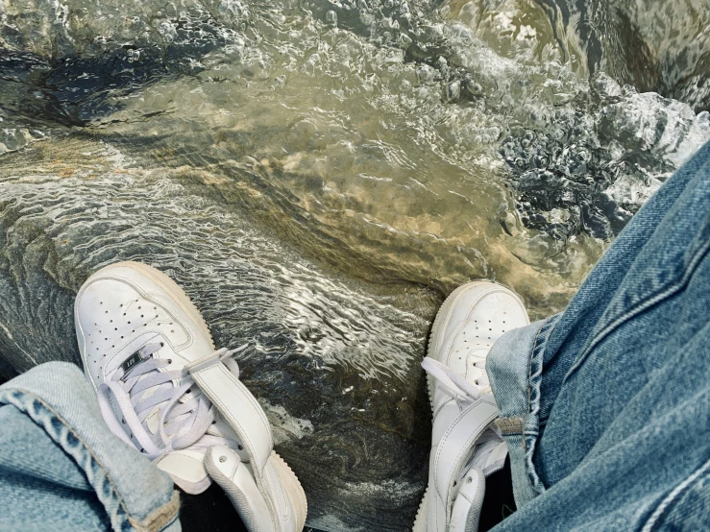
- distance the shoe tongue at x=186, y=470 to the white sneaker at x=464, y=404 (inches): 10.1
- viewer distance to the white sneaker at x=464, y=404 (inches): 26.1
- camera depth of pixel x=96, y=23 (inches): 28.7
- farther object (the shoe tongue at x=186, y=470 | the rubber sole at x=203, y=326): rubber sole
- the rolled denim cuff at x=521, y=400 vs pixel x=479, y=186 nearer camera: rolled denim cuff at x=521, y=400
